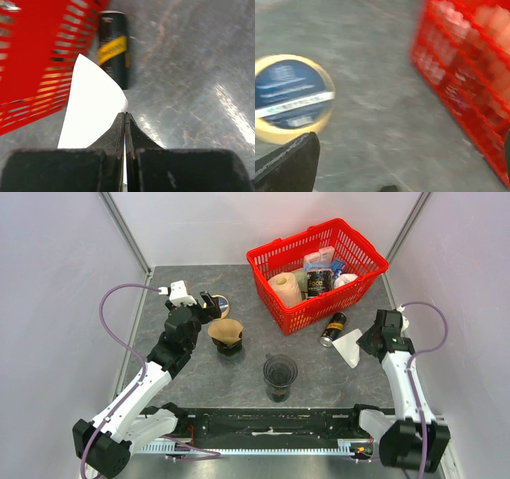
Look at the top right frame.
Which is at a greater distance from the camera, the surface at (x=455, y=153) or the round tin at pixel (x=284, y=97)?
The surface at (x=455, y=153)
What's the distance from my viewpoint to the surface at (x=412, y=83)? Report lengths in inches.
Around 20.2 in
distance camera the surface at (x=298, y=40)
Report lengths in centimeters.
Around 50.1 cm
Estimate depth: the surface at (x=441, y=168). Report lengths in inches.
Around 17.8 in
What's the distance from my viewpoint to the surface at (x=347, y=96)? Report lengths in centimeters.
Around 47.3 cm
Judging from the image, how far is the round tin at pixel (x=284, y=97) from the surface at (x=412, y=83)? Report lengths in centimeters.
Around 19.3 cm
